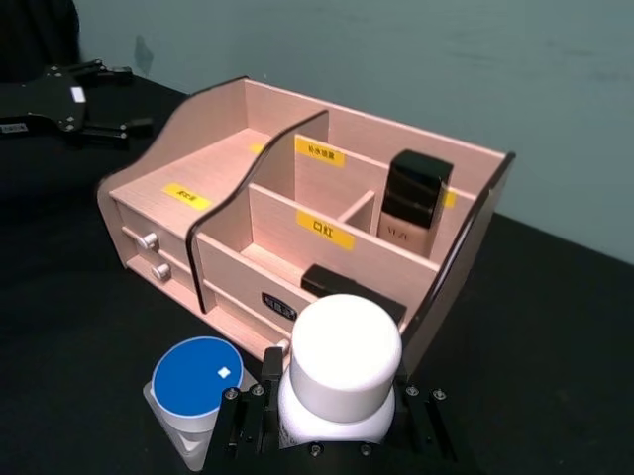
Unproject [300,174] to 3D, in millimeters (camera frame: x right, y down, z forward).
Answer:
(-12, -57, 350)

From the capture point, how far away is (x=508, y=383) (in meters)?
0.30

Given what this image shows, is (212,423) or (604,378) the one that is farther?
(604,378)

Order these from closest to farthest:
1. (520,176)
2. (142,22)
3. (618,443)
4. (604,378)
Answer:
1. (618,443)
2. (604,378)
3. (520,176)
4. (142,22)

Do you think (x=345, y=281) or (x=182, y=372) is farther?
(x=345, y=281)

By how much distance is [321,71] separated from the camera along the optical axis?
1.797 ft

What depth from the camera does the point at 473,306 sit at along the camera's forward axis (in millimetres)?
355

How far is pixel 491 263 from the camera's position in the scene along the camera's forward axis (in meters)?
0.40

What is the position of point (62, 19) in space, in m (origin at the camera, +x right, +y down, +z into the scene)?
(-0.551, -0.479, 0.846)

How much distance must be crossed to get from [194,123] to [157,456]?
28.4 cm

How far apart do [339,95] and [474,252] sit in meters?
0.33

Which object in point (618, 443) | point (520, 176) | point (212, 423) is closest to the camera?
point (212, 423)

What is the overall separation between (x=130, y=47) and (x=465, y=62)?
0.69 metres

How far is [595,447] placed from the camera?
262 millimetres

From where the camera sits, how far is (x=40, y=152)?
0.55 metres

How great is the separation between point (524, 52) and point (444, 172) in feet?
0.79

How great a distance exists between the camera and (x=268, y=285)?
0.837 feet

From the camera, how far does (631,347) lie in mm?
323

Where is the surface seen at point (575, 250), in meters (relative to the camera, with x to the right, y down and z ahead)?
(0.280, 0.014, 0.416)

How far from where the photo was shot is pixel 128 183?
1.125 ft

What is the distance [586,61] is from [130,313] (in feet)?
1.56

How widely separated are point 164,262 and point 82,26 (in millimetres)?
825

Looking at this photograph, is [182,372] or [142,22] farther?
[142,22]
